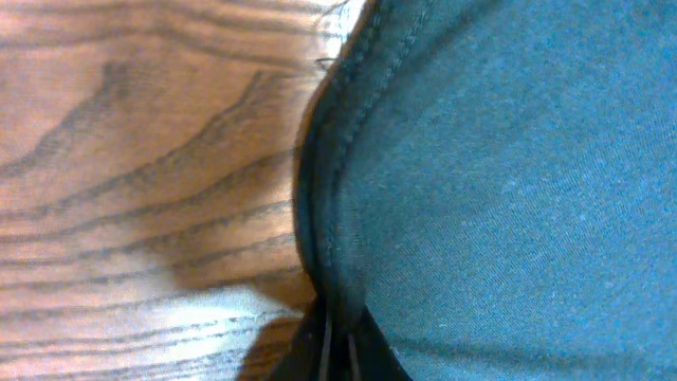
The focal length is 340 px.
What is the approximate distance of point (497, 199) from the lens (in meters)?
0.093

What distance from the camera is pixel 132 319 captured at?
0.091 m

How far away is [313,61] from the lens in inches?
3.01

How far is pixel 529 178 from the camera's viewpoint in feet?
0.304

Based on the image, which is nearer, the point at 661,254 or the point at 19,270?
the point at 19,270

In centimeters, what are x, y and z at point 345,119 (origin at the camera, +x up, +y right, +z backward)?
(1.7, 0.1, -8.1)

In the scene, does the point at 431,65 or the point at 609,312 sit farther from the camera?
the point at 609,312

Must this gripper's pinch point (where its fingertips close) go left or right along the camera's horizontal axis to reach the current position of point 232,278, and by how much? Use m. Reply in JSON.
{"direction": "left", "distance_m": 0.028}

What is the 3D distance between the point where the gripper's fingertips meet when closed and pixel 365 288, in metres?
0.011

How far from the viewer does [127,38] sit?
0.230 feet

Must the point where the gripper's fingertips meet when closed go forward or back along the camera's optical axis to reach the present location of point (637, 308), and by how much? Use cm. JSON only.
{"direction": "forward", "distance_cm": 1.8}

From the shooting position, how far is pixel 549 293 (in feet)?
0.349

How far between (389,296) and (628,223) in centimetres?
7.5

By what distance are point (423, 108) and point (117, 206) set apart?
0.077 meters

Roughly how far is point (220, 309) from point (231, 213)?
2.9 cm

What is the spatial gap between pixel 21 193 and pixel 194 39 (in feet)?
0.174

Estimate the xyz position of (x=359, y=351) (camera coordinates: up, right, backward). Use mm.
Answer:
(-30, 3, -63)

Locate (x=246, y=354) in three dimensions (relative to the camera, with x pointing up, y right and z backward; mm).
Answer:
(-47, -27, -100)

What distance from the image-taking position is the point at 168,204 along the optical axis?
3.25 inches

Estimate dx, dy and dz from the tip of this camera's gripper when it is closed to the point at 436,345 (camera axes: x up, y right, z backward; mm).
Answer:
(-14, 31, -11)

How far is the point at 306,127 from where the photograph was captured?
0.265 feet

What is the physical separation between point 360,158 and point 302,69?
0.081 ft

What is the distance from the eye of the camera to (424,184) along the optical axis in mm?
89
